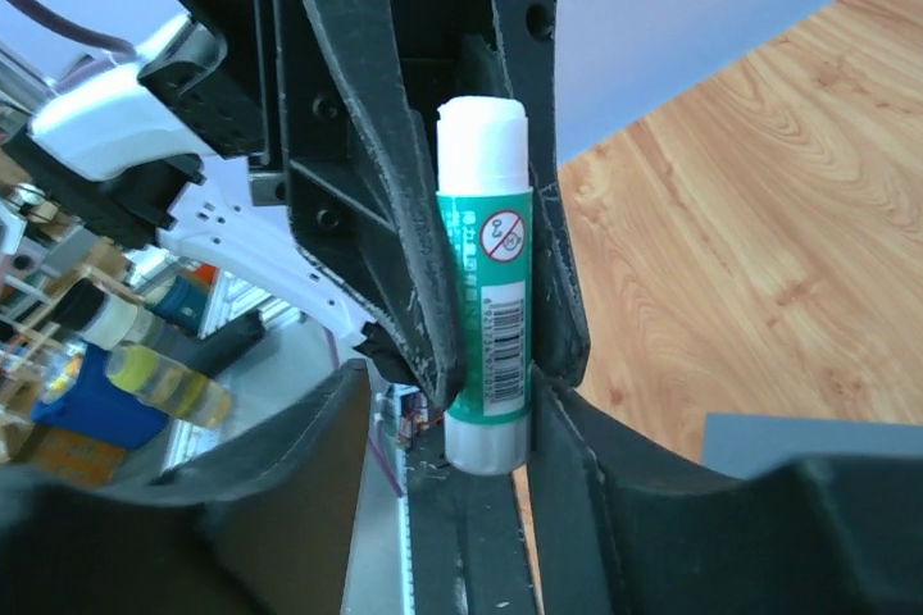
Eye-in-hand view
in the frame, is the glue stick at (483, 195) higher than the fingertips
Yes.
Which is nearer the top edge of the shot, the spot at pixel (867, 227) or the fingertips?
The spot at pixel (867, 227).
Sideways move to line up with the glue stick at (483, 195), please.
Right 0.013 meters.
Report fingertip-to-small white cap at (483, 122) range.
0.073 meters.
